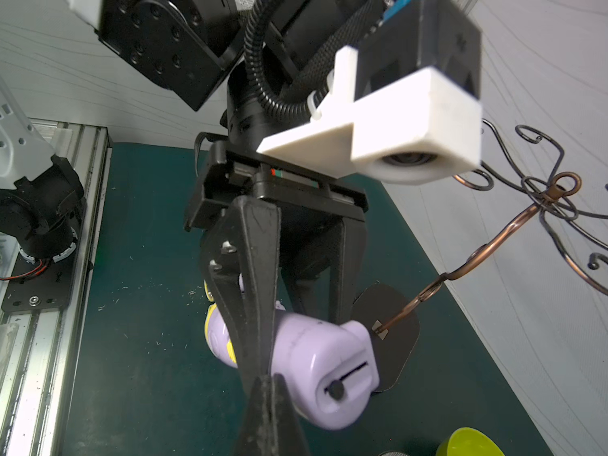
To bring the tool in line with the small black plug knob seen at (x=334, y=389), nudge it right.
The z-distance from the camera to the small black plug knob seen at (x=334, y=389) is ten centimetres.
